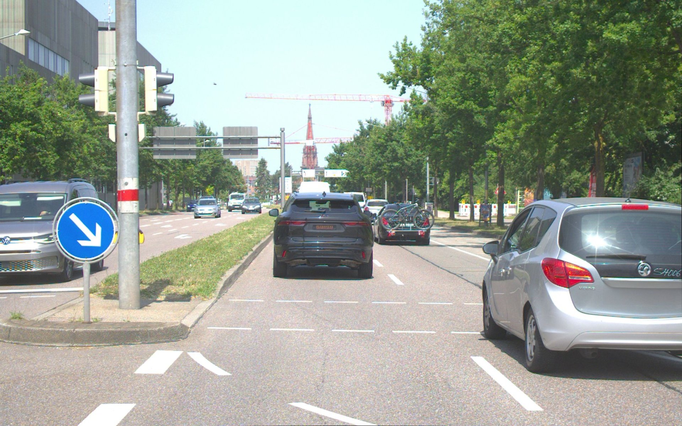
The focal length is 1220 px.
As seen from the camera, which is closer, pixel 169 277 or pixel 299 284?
pixel 169 277

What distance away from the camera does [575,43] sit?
30.5m

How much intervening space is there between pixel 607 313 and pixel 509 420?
5.84 ft

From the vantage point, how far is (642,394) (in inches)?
387

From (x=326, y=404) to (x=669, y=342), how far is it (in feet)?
9.52

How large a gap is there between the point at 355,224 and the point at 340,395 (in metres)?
12.9

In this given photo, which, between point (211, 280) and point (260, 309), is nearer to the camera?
point (260, 309)

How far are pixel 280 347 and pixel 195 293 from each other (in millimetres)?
5346

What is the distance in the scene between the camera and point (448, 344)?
42.3 ft

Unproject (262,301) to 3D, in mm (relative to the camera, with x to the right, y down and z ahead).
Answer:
(-1102, 1338, 17578)

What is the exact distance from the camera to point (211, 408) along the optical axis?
8.66m

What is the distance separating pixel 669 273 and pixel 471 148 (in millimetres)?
60362

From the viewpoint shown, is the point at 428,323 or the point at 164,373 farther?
the point at 428,323

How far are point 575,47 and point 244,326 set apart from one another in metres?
18.6

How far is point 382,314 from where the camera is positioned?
15787 mm

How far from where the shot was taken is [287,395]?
9.41m

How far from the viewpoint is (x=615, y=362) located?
9878mm

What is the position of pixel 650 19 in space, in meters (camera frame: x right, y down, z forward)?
(6.72, -4.04, 26.20)

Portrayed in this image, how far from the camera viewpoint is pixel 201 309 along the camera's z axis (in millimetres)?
16004

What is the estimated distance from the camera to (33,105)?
6602cm

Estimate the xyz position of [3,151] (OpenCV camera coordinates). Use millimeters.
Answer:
(-17960, -3062, 65247)

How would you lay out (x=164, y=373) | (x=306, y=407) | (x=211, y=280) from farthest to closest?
(x=211, y=280) → (x=164, y=373) → (x=306, y=407)

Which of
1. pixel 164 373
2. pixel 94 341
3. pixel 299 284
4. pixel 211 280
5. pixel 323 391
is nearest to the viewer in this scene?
pixel 323 391
